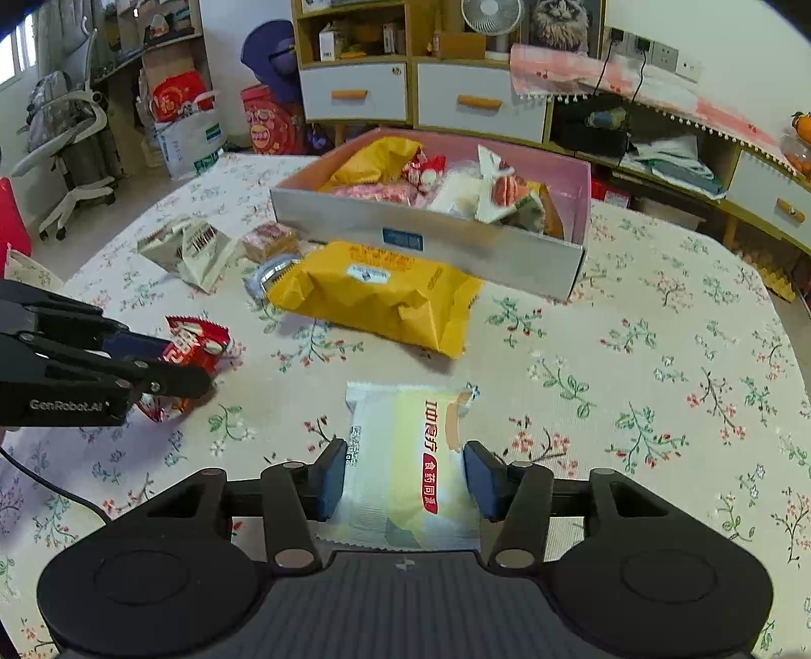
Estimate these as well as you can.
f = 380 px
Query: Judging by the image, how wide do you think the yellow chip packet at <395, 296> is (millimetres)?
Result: around 49 millimetres
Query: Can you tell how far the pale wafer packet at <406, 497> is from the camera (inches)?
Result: around 4.9 inches
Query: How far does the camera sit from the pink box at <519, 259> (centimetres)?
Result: around 23.6 centimetres
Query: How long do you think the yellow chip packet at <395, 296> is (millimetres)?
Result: around 106 millimetres
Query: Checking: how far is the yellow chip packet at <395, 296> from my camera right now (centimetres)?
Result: around 19.4 centimetres
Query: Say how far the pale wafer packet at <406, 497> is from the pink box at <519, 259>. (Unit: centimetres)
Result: around 17.5 centimetres
